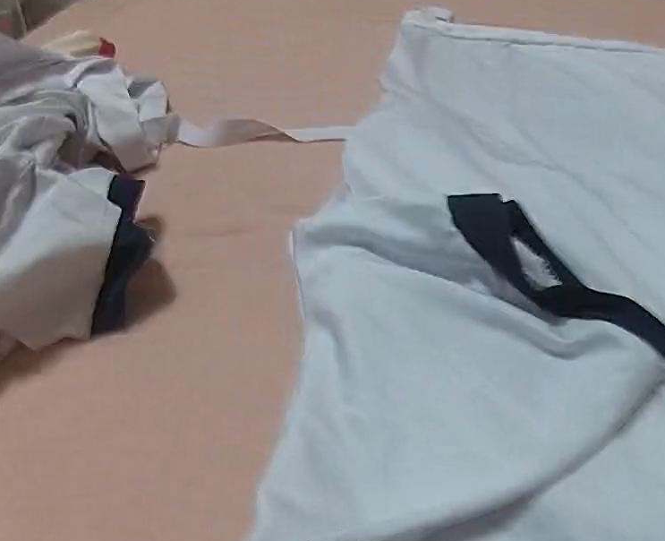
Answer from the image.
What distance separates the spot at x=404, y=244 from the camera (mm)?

190 mm.

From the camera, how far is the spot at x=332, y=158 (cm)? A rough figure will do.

27 cm.

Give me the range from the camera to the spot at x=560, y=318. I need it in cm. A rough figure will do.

16 cm.

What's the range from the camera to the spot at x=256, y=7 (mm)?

577 mm.

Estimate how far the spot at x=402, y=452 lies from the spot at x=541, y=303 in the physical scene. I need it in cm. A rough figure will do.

6 cm.

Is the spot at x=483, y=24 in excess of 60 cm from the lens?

No.

